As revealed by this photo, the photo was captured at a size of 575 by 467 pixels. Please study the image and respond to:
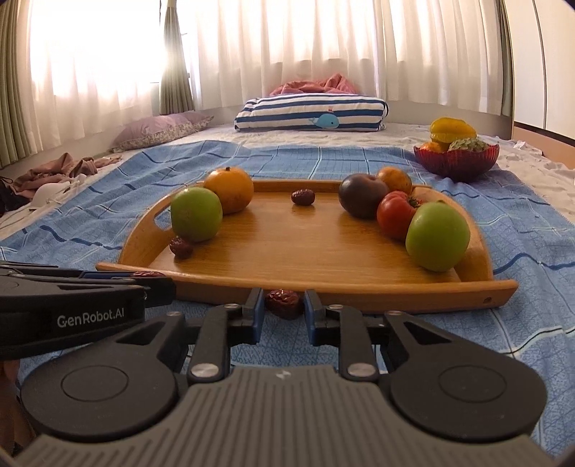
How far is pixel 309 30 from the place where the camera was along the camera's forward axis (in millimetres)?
1386

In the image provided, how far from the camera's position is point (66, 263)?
0.830 ft

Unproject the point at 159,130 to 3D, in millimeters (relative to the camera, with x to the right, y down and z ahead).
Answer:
(-673, -531, 1274)

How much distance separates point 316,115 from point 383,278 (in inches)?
41.39

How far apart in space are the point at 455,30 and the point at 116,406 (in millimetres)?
2016

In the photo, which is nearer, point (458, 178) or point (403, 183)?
point (403, 183)

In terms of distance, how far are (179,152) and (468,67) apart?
175.7 centimetres

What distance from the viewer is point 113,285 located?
95 mm

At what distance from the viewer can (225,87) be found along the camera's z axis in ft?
5.46

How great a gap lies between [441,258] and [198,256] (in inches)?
8.91

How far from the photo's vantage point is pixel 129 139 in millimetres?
1266

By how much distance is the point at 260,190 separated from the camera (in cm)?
41.7

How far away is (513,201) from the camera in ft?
1.14

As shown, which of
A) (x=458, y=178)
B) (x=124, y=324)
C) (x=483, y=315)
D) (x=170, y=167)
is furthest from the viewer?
(x=170, y=167)

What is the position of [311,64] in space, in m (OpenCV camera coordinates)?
(0.179, -1.070, 1.507)

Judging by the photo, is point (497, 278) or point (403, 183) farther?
point (403, 183)

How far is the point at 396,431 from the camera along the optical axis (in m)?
0.04

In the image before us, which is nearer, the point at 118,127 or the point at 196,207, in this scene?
the point at 196,207

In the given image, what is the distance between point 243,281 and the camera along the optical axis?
19.2 centimetres

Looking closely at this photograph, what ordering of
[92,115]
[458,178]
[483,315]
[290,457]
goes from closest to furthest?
[290,457] → [483,315] → [458,178] → [92,115]

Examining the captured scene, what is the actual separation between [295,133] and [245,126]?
318 millimetres

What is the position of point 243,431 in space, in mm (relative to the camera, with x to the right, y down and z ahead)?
(-7, 37, 38)

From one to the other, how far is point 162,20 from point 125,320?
2106 millimetres
